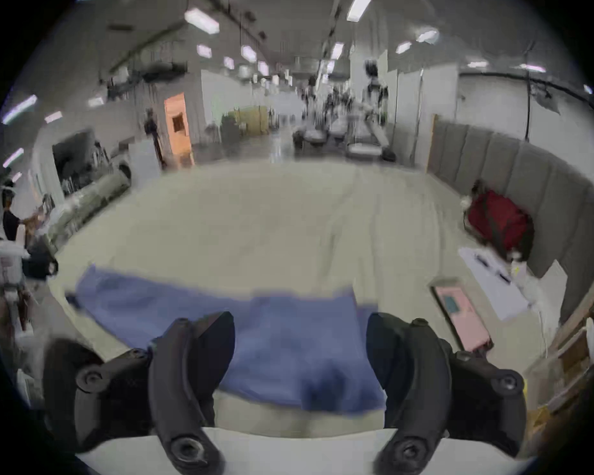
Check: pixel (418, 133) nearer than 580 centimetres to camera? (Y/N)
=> Y
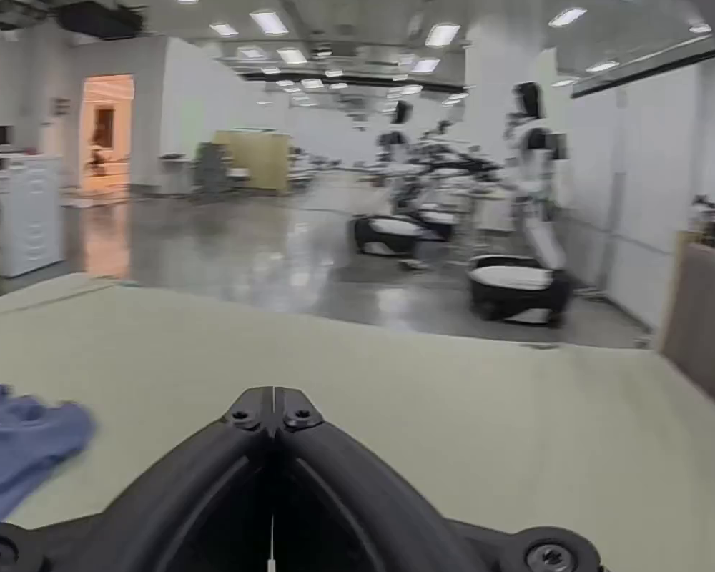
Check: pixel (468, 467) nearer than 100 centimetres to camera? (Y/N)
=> Y
